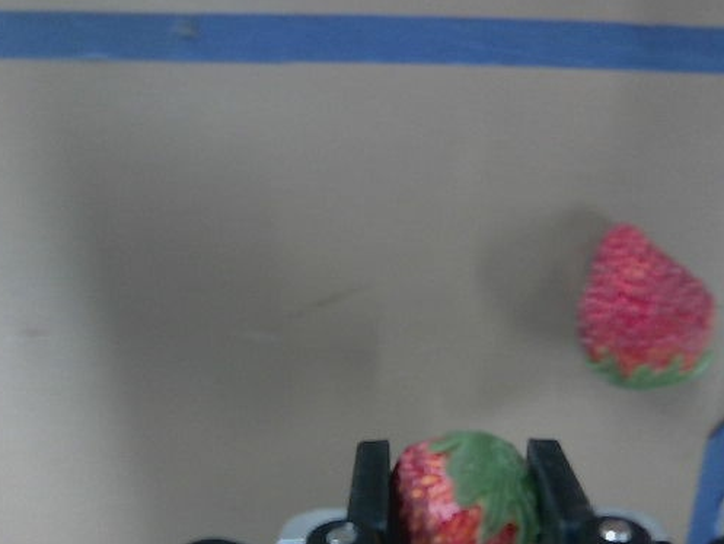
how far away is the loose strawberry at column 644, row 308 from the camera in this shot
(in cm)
about 15.2 centimetres

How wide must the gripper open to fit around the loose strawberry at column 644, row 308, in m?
about 0.029 metres

